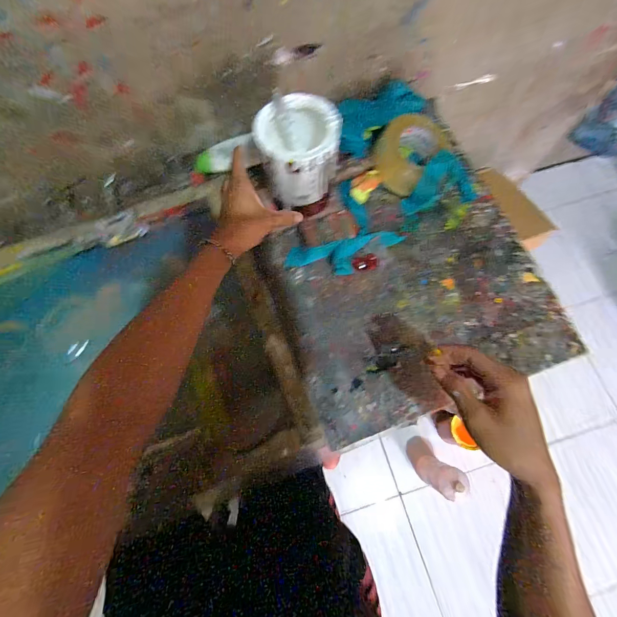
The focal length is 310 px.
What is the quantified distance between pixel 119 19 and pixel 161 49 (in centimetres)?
5.2

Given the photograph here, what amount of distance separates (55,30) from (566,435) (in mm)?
1535

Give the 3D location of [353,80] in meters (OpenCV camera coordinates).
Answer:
(0.078, -0.400, 0.546)

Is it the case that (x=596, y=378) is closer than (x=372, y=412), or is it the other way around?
(x=372, y=412)

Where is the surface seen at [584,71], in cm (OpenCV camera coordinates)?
(61.7, -53.1, 69.9)

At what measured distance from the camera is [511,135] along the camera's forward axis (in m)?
0.833

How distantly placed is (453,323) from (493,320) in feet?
0.205

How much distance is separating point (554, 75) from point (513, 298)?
57.0cm

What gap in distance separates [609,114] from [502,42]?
111.5cm

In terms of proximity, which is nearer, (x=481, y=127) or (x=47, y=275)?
(x=47, y=275)

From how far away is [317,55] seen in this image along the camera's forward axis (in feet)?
1.644

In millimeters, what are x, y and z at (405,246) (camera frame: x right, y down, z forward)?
(165, -105, 527)

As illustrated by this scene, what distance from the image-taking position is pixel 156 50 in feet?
1.403

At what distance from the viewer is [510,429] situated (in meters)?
0.286

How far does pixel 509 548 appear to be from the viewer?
1.061 ft

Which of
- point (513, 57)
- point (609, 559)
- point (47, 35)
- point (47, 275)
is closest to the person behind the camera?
point (47, 35)

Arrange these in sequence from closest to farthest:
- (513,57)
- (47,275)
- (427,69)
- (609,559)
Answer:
(47,275), (427,69), (513,57), (609,559)

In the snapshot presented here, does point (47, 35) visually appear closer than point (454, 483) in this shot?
Yes

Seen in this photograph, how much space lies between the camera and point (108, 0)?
370 millimetres

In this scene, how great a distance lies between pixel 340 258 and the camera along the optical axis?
0.527 meters

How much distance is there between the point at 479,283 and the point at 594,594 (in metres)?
1.217

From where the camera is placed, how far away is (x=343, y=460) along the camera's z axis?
104.0 cm

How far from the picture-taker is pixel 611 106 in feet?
4.102
